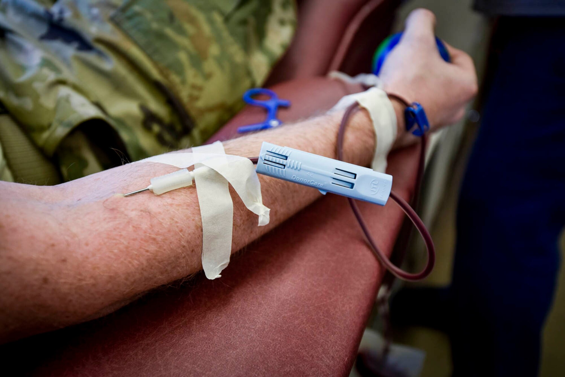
less depth (point 370,123 vs the medical tape strip @ 213,213): the medical tape strip @ 213,213
the white surgical tape @ 219,198 range from camera: 0.293 meters
estimated depth of the light blue plastic device: 0.288 meters
